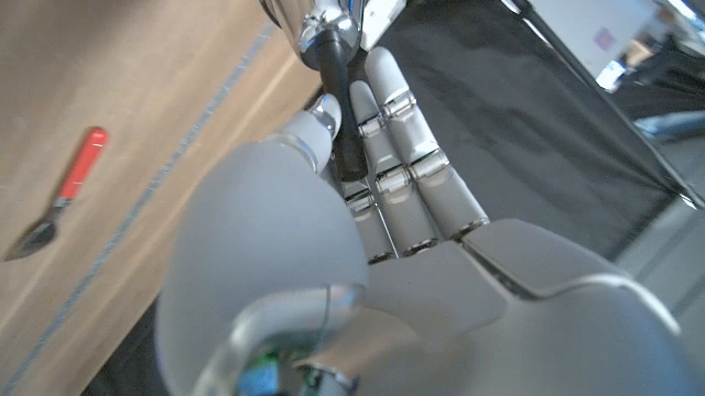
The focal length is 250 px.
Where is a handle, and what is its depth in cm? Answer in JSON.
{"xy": [96, 139], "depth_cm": 27.1}
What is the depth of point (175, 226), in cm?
52.7
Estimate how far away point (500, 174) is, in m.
0.59
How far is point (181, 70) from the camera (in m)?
0.31
